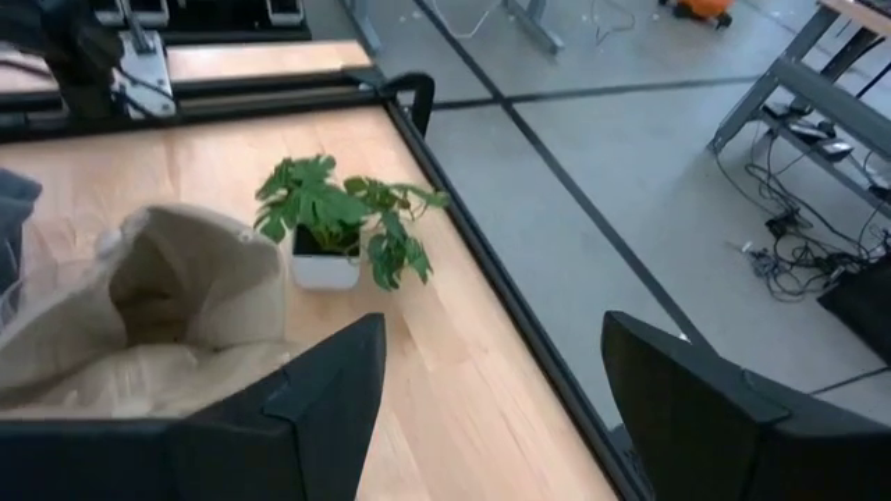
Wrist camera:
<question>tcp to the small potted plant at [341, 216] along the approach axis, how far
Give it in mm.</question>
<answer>Approx. 271mm</answer>
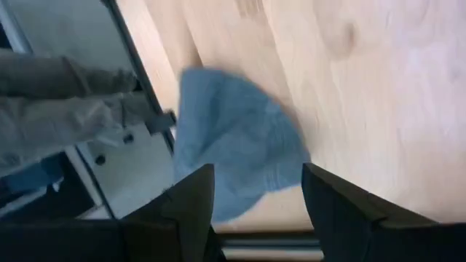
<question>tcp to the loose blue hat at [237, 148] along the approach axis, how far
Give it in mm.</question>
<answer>Approx. 144mm</answer>
